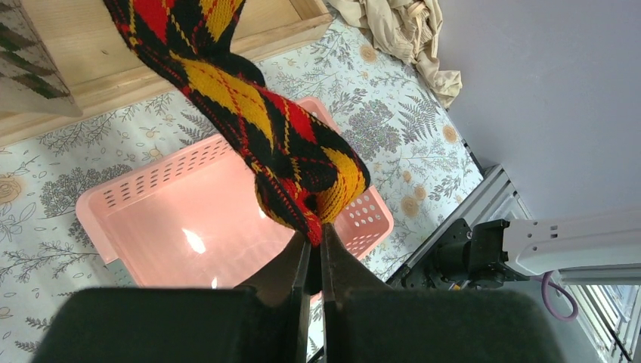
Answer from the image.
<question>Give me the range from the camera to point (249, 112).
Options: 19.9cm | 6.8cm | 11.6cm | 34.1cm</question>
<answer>11.6cm</answer>
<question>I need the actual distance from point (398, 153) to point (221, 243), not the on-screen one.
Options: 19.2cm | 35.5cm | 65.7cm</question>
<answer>35.5cm</answer>
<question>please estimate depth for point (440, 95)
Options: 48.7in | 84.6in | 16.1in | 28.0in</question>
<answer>28.0in</answer>
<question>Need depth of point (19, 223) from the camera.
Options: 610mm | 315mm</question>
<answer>315mm</answer>
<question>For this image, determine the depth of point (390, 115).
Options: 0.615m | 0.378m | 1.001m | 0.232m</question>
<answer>0.615m</answer>
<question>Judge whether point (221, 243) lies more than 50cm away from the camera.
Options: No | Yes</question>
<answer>No</answer>
